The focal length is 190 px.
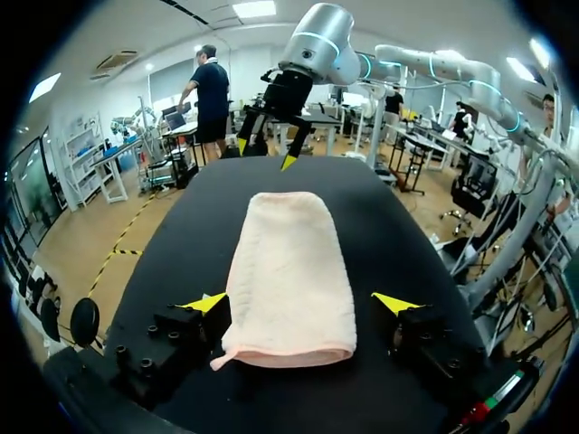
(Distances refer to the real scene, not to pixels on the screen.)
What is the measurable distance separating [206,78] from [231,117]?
5.915 feet

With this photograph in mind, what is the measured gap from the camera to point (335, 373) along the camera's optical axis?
0.189 metres

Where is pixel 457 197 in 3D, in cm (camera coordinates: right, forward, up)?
(155.6, 137.4, 26.1)

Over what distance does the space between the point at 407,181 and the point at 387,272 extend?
247.1 centimetres

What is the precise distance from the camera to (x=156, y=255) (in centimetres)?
32.3

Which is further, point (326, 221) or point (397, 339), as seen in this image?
point (326, 221)

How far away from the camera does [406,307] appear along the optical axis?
0.257ft

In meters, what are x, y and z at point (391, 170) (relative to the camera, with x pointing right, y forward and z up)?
(1.361, 2.473, 0.782)

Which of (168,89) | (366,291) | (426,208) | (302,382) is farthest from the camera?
(168,89)

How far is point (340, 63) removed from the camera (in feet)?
0.844

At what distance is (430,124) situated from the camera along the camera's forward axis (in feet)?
9.514

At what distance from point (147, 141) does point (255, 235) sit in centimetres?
262.6

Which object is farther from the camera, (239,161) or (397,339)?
(239,161)

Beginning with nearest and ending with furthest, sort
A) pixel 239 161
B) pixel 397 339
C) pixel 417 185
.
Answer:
pixel 397 339 < pixel 239 161 < pixel 417 185

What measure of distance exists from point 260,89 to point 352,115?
2.088m

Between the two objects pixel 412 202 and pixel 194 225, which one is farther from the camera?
pixel 412 202

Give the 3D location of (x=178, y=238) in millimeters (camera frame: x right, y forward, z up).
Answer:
(-264, 368, -31)

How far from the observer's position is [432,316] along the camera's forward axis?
61 millimetres

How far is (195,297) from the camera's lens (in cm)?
26.4

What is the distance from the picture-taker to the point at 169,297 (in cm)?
25.5

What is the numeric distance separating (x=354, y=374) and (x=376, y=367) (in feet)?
0.112

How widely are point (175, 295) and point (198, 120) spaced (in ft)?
5.835

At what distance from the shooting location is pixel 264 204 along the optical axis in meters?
0.405
